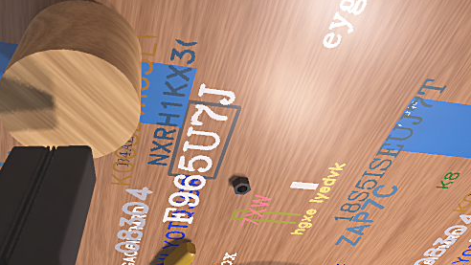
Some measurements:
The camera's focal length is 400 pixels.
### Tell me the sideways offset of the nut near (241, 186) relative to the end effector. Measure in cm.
8.0 centimeters to the right

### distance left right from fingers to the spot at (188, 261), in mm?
48 millimeters to the right

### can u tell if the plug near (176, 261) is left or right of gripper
right

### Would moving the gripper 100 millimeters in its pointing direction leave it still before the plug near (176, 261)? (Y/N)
N

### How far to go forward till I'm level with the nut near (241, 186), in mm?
72 millimeters

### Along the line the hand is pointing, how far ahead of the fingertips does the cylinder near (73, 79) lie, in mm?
17 millimeters

